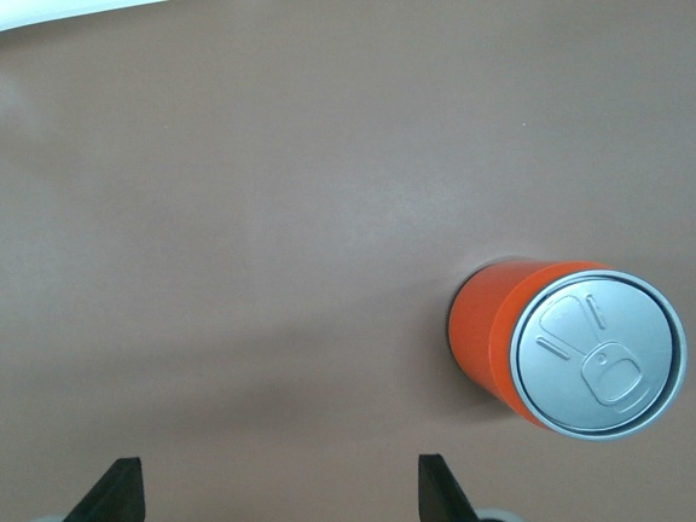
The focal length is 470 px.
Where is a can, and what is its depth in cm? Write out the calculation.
Position in the image: (576, 343)
Edge pixels: (537, 425), (597, 262)
Size in the image = √((597 − 537)² + (425 − 262)²) = 174 px
True size ≈ 16.6 cm
Distance from the camera = focal length × true size / size in the image = 470 × 16.6 / 174 = 44.8 cm
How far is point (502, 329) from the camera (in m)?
0.468
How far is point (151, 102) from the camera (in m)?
0.634
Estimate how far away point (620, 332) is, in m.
0.440
